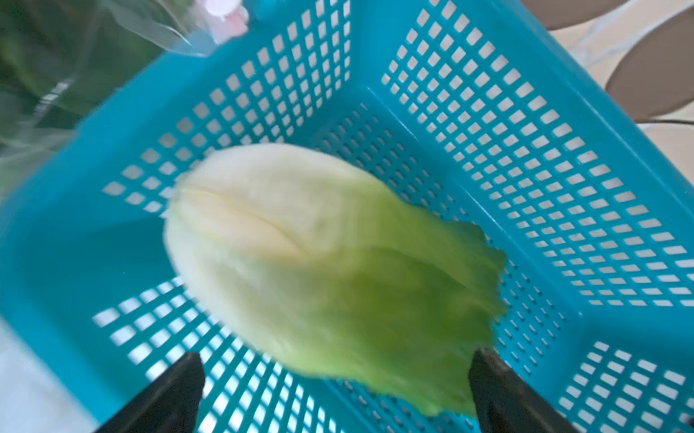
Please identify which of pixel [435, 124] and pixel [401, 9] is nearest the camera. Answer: Pixel [401, 9]
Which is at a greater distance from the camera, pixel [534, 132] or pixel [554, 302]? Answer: Pixel [554, 302]
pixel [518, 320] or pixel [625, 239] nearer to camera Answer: Pixel [625, 239]
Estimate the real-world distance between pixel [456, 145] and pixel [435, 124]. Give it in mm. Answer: 23 millimetres
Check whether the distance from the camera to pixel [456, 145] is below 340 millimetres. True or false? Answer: True
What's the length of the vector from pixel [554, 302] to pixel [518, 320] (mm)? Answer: 40 millimetres
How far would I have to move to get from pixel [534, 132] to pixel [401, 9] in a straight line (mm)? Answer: 113 millimetres
